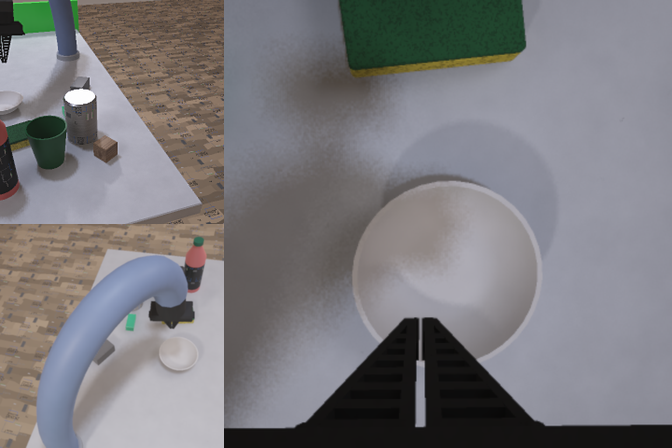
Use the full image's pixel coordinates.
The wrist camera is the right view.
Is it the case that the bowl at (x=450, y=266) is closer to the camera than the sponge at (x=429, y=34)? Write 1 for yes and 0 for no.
0
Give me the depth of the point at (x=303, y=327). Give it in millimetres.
About 270 mm
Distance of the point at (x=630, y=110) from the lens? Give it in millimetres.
About 287 mm
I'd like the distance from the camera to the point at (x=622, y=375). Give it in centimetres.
About 30.7 cm
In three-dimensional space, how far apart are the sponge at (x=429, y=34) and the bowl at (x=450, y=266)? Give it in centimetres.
About 13.9 cm
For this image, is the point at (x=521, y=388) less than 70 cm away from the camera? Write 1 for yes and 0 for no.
1
